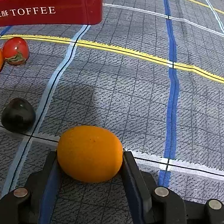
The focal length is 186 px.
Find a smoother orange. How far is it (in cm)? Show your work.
Position in the image: (90, 153)
Endpoints: (56, 151), (122, 156)
Apparent span = √((122 − 56)² + (156 − 151)²) = 66 px
Actual span ≈ 3.9 cm
Depth = focal length × actual span ÷ apparent span = 186 × 3.9 ÷ 66 = 11.0 cm
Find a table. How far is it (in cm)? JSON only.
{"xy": [211, 101], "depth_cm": 15.4}
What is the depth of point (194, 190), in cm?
11.3
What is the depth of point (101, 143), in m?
0.104
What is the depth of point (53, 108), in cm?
15.0
